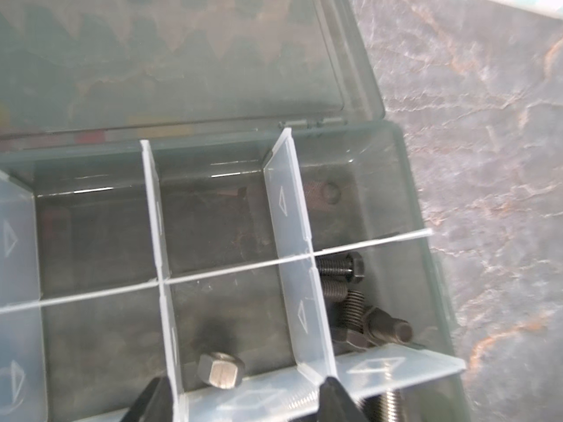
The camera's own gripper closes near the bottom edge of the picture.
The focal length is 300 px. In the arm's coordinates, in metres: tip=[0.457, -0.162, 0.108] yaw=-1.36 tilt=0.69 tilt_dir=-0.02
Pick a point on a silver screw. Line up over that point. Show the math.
Silver screw: pixel (221, 369)
Going straight down, the gripper lands at: (214, 352)
Error right in the picture ≈ 0.003 m
Error up in the picture ≈ -0.008 m
Picture right, in the arm's axes = (cos(yaw), sin(yaw)) = (cos(-1.36), sin(-1.36)) = (0.209, -0.978)
Picture up, in the arm's axes = (-sin(yaw), cos(yaw)) = (0.978, 0.209)
Move = error right × picture right + error up × picture up = 0.003 × (0.209, -0.978) + (-0.008) × (0.978, 0.209) = (-0.007, -0.005) m
New position = tip + move = (0.457, -0.162) + (-0.007, -0.005) = (0.450, -0.167) m
Distance to move = √((-0.007)² + (-0.005)²) = 0.009 m
Lined up before the move (within 0.02 m)? 0.009 < 0.02, so yes
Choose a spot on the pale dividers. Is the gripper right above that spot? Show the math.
Pale dividers: pixel (290, 227)
Going straight down, the gripper lands at: (214, 352)
Error right in the picture ≈ 0.039 m
Error up in the picture ≈ 0.064 m
Picture right, in the arm's axes = (cos(yaw), sin(yaw)) = (cos(-1.36), sin(-1.36)) = (0.209, -0.978)
Picture up, in the arm's axes = (-sin(yaw), cos(yaw)) = (0.978, 0.209)
Move = error right × picture right + error up × picture up = 0.039 × (0.209, -0.978) + 0.064 × (0.978, 0.209) = (0.071, -0.025) m
New position = tip + move = (0.457, -0.162) + (0.071, -0.025) = (0.528, -0.187) m
Distance to move = √(0.071² + (-0.025)²) = 0.075 m
Lined up (within 0.02 m)? 0.075 ≥ 0.02, so no
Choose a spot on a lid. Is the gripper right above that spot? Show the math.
Lid: pixel (110, 53)
Going straight down, the gripper lands at: (214, 352)
Error right in the picture ≈ -0.072 m
Error up in the picture ≈ 0.182 m
Picture right, in the arm's axes = (cos(yaw), sin(yaw)) = (cos(-1.36), sin(-1.36)) = (0.209, -0.978)
Picture up, in the arm's axes = (-sin(yaw), cos(yaw)) = (0.978, 0.209)
Move = error right × picture right + error up × picture up = -0.072 × (0.209, -0.978) + 0.182 × (0.978, 0.209) = (0.163, 0.108) m
New position = tip + move = (0.457, -0.162) + (0.163, 0.108) = (0.620, -0.054) m
Distance to move = √(0.163² + 0.108²) = 0.196 m
Lined up (within 0.02 m)? 0.196 ≥ 0.02, so no
